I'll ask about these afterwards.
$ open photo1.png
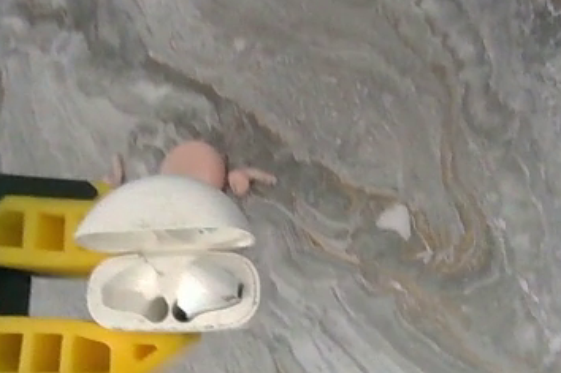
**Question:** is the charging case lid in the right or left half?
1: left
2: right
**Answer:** 1

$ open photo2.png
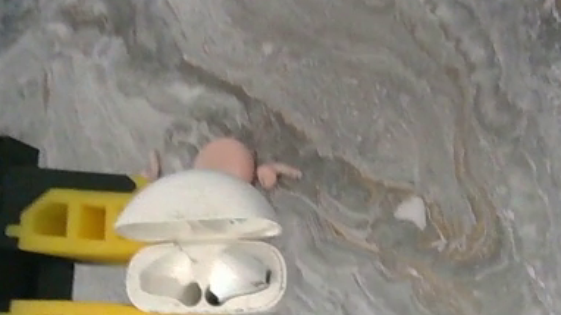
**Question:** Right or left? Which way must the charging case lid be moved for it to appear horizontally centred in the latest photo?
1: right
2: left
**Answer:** 1

